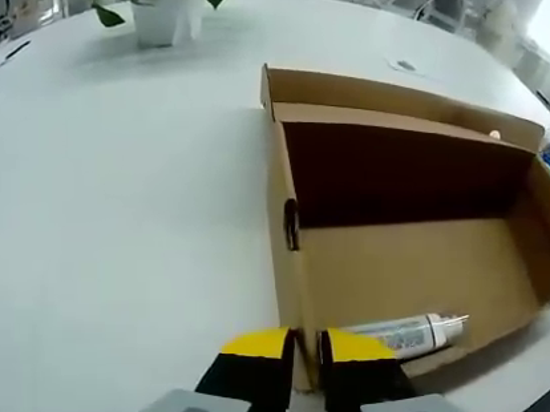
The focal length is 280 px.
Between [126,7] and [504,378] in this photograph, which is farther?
[126,7]

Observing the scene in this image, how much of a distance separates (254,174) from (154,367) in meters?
0.189

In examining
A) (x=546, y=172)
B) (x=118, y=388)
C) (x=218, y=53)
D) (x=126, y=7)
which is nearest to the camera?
(x=118, y=388)

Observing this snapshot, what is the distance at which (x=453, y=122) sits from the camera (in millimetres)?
341

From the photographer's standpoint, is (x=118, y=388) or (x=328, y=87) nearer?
(x=118, y=388)

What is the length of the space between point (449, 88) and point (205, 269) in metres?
0.559

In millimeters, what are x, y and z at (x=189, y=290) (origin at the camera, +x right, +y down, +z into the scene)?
(-65, 62, 195)

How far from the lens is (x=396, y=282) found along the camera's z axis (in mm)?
205

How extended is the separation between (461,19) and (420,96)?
2.827m

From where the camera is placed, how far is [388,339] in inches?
5.98

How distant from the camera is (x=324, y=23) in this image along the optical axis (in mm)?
587

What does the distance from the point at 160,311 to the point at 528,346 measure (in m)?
0.338

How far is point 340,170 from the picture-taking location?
0.201m

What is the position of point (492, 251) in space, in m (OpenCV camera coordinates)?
(0.226, 0.051, 0.227)

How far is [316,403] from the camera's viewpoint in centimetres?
15.2

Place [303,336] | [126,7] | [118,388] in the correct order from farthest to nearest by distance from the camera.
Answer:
1. [126,7]
2. [118,388]
3. [303,336]

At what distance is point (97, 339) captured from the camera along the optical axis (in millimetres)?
162

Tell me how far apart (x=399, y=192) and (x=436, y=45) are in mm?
732

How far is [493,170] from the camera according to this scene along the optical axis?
0.219 metres

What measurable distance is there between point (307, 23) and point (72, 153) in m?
0.579

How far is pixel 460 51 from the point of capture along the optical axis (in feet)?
2.246

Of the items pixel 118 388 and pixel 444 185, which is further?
pixel 444 185

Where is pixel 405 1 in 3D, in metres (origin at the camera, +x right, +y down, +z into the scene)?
(1.056, -1.752, 1.723)
